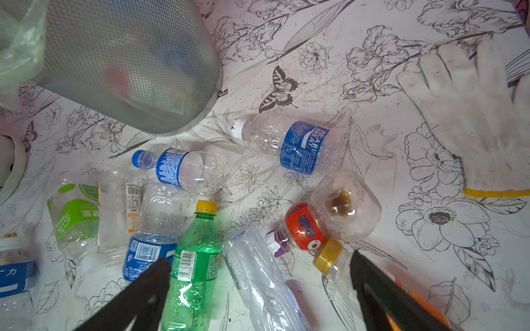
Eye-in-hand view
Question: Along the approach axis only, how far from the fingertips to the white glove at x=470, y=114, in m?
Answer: 0.195 m

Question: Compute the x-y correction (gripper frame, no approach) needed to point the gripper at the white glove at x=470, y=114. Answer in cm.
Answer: Right by 28.6 cm, then up by 2.8 cm

